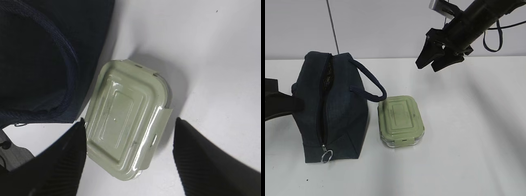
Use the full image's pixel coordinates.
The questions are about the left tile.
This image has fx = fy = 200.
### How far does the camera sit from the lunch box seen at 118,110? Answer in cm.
about 25.4 cm

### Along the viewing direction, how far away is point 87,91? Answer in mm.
about 339 mm

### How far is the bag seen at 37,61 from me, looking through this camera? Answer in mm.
about 224 mm

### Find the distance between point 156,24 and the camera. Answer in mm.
about 292 mm

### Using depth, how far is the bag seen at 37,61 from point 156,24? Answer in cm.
about 16.9 cm

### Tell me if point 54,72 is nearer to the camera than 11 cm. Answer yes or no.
no

